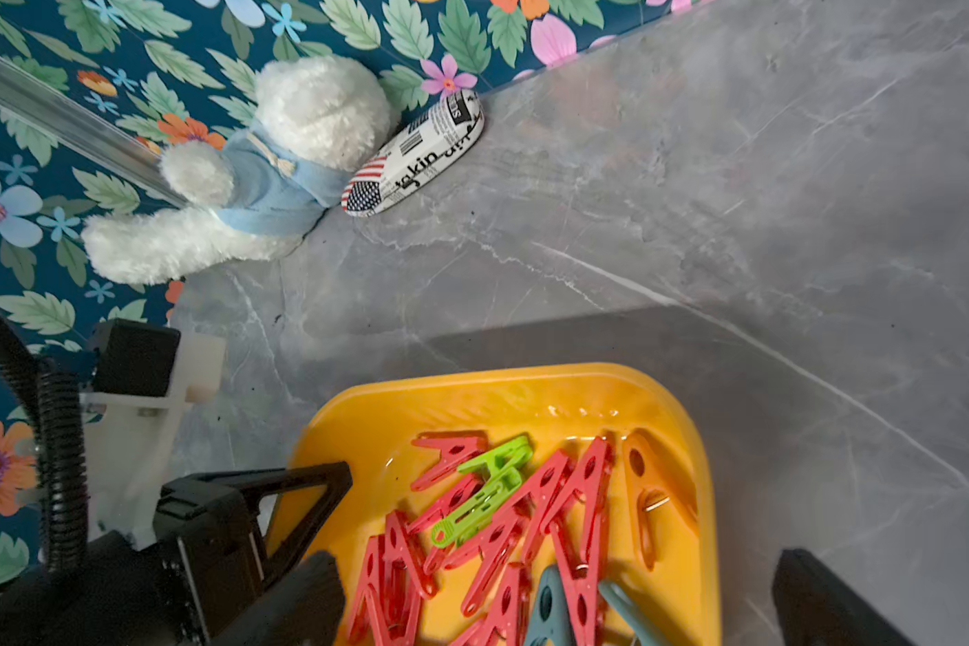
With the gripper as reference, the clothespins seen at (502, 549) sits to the left.
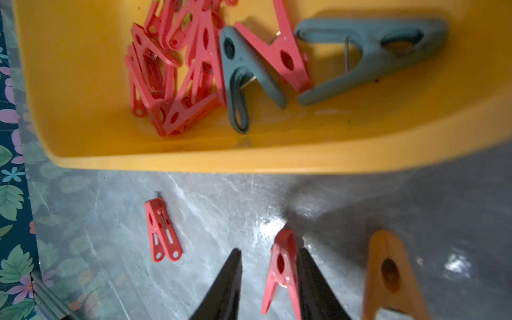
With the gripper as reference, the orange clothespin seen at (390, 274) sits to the right.
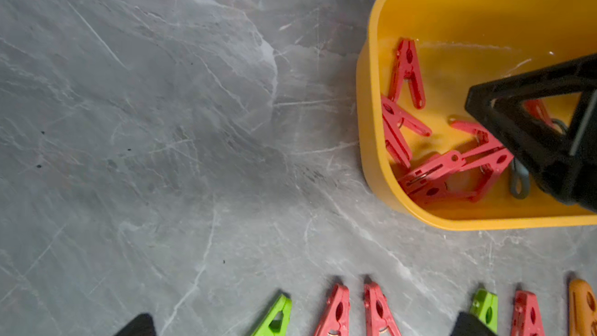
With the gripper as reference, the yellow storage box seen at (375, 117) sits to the right.
